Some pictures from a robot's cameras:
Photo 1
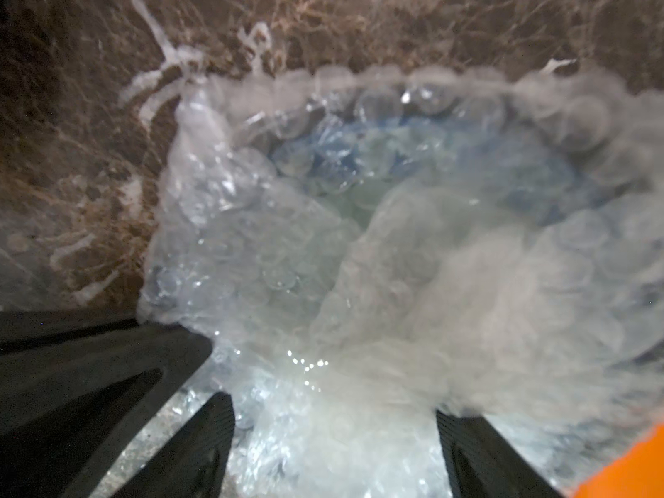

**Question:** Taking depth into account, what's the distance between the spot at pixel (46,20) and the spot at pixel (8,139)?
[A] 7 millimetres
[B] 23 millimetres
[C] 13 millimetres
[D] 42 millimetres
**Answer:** [D]

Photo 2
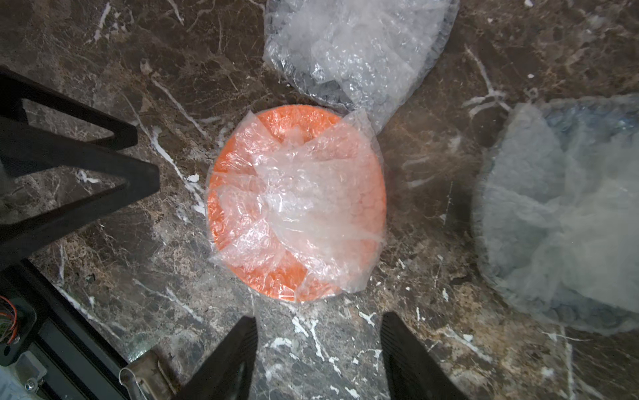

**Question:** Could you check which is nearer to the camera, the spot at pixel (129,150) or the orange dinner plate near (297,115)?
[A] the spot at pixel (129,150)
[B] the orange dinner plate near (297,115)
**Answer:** [B]

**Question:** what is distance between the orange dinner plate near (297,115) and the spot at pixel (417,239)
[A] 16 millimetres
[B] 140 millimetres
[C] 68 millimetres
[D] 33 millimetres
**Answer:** [B]

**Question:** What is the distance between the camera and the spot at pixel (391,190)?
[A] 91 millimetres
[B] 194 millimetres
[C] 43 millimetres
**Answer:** [B]

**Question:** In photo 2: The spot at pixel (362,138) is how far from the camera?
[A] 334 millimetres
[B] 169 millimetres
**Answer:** [B]

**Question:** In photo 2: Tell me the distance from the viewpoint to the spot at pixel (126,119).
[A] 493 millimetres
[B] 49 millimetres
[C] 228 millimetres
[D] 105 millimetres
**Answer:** [C]

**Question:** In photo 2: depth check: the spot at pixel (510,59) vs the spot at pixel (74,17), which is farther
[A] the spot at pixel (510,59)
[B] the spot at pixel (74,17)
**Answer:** [B]

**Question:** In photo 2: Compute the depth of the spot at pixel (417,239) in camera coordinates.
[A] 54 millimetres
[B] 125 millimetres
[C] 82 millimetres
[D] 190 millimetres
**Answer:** [D]

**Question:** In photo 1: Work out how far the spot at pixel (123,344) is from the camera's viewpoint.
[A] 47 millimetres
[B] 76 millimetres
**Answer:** [B]

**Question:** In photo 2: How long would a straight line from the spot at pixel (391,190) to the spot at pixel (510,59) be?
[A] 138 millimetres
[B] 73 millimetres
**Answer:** [A]

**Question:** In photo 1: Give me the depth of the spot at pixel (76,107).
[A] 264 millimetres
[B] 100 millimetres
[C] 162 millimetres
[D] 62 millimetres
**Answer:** [B]

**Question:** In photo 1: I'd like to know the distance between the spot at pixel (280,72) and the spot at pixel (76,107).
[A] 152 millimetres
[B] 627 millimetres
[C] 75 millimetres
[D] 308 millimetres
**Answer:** [C]

